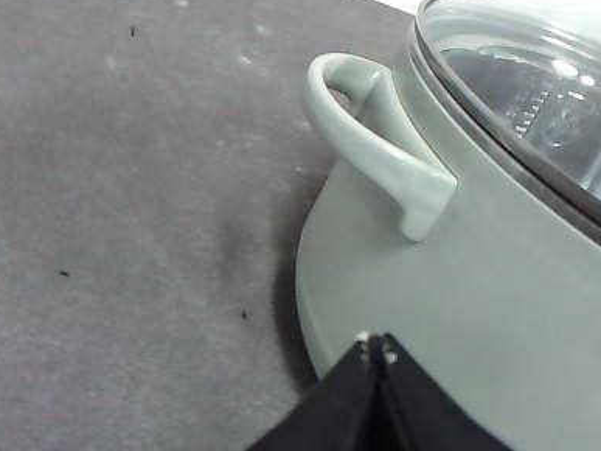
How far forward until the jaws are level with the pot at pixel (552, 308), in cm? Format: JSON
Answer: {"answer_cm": 5.1}
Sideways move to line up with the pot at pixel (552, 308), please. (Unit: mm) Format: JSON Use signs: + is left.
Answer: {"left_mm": -46}
